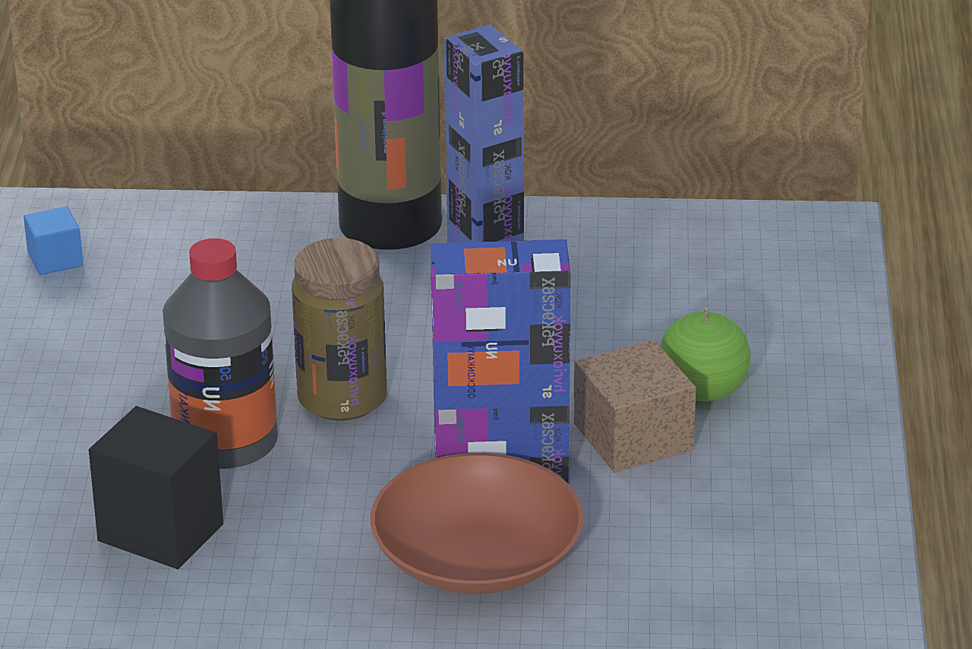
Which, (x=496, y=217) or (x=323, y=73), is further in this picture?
(x=323, y=73)

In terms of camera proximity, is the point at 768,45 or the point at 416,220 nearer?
the point at 416,220

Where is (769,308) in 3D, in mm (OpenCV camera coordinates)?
(201, -12, 2234)

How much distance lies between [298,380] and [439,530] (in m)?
0.170

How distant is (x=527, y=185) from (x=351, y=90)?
517 mm

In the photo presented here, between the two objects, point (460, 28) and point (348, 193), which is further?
point (460, 28)

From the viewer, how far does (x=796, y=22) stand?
263.1cm

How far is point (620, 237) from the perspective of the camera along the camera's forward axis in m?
2.312

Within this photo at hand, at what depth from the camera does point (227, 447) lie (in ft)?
6.804

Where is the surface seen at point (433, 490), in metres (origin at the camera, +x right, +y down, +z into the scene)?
(-0.034, 0.107, 2.035)

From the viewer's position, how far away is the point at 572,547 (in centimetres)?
196.6

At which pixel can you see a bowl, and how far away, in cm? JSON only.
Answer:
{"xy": [476, 521], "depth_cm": 202.8}

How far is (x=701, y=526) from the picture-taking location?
202.8 centimetres

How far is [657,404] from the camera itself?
2060mm

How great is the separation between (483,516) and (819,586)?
221 millimetres

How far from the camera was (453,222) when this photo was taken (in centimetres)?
225.1

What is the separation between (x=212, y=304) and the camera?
202.6cm

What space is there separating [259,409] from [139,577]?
14.9cm
